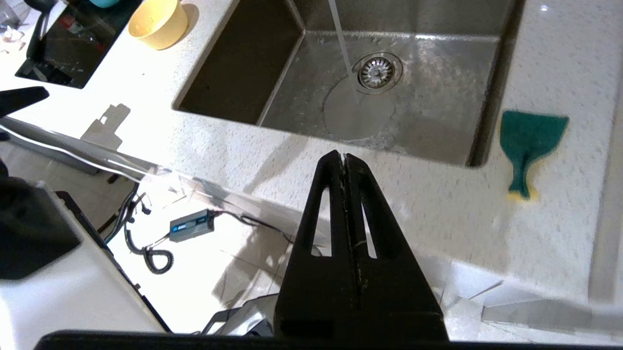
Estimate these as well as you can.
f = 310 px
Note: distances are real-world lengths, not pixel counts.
the spot at pixel (x=591, y=61) ↔ the spot at pixel (x=358, y=117) distance: 0.392 m
the spot at pixel (x=358, y=117) depth: 0.670 m
the spot at pixel (x=410, y=55) camera range: 0.680 m
spatial distance the spot at pixel (x=152, y=60) to the spot at pixel (x=410, y=55): 0.539 m
the spot at pixel (x=516, y=158) depth: 0.317 m
